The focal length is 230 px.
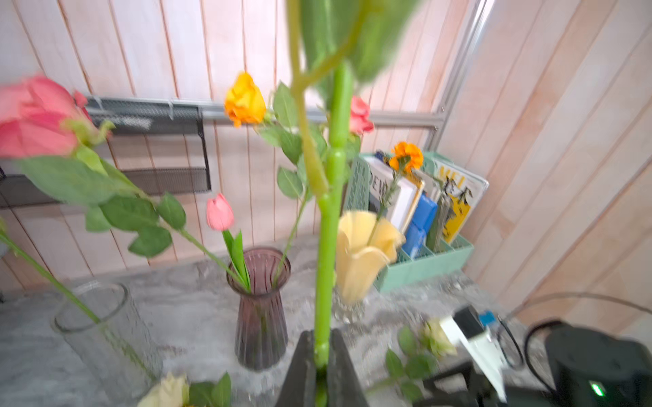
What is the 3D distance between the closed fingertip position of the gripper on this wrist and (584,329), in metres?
0.310

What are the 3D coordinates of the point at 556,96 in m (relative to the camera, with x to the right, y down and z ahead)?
(0.555, -0.245, 0.535)

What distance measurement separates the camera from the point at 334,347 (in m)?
0.080

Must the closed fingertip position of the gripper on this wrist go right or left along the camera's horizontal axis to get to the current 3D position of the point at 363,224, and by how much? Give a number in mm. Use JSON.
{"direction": "right", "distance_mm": 96}

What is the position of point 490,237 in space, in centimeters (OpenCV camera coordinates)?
(52.0, 8.4, 69.6)

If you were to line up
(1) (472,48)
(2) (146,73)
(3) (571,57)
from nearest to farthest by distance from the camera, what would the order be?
1. (2) (146,73)
2. (3) (571,57)
3. (1) (472,48)

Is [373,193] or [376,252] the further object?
[373,193]

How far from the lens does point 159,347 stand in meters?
0.444

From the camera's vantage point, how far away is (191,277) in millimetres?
580

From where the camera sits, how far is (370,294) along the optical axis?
60.1 cm

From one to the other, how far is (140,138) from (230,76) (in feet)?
0.748

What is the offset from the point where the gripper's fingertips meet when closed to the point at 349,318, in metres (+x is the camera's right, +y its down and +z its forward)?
(0.069, 0.192, 0.436)

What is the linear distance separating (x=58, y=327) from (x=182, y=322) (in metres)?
0.237

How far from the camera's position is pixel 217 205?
0.301 meters

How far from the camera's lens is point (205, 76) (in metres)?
0.481

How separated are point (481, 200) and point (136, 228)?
83.9 cm

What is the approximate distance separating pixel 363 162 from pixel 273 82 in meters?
0.296

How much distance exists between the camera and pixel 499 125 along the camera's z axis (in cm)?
64.3

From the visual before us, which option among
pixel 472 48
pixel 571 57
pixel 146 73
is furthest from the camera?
pixel 472 48

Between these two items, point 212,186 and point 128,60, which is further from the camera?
point 212,186

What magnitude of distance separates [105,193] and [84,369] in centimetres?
40.0

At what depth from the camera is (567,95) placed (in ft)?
1.703

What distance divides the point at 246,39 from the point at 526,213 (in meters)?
0.802

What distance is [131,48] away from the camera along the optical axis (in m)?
0.416

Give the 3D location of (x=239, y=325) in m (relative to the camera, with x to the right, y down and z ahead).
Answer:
(-0.141, 0.192, 0.400)

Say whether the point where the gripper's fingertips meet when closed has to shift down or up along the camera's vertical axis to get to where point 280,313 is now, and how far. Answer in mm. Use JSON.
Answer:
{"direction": "down", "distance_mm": 126}
